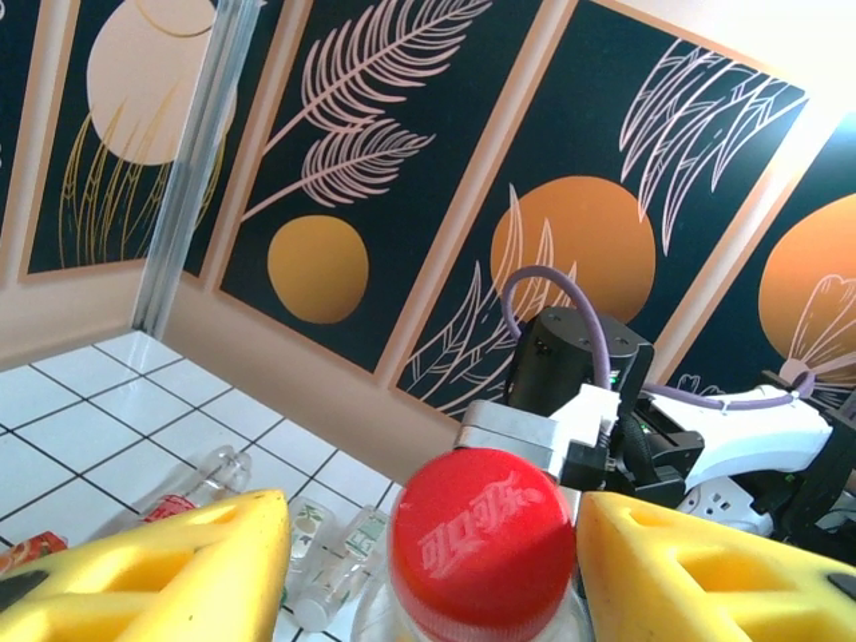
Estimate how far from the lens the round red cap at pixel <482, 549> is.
roughly 84 mm
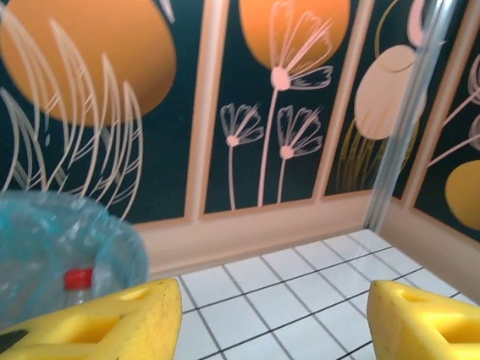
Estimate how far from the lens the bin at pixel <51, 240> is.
roughly 333 mm
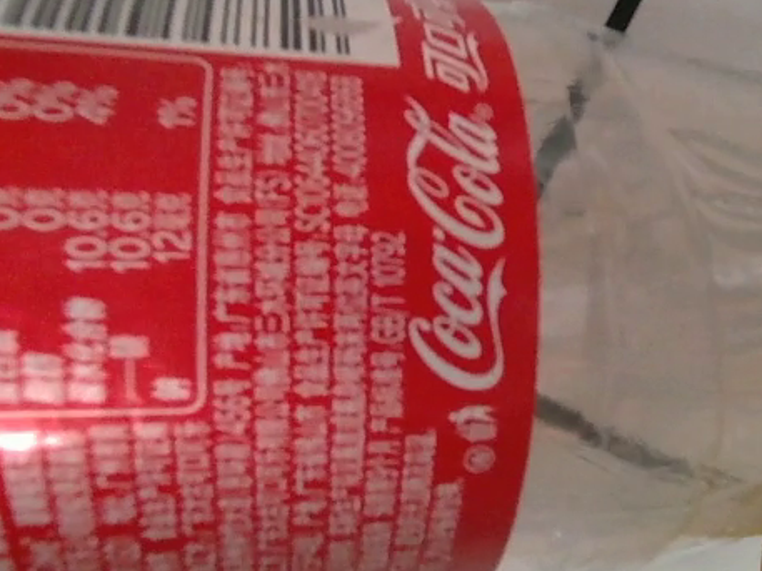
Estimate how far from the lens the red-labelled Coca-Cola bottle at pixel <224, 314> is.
roughly 42 mm
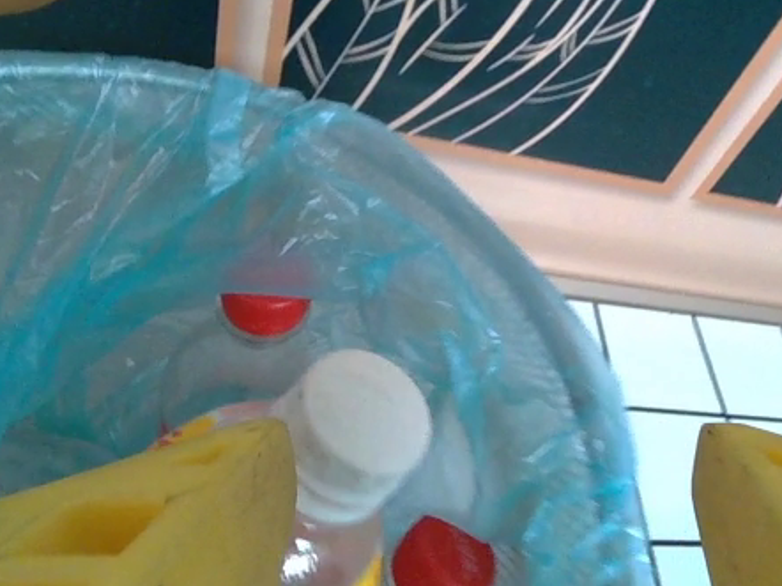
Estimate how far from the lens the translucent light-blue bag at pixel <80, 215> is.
roughly 223 mm
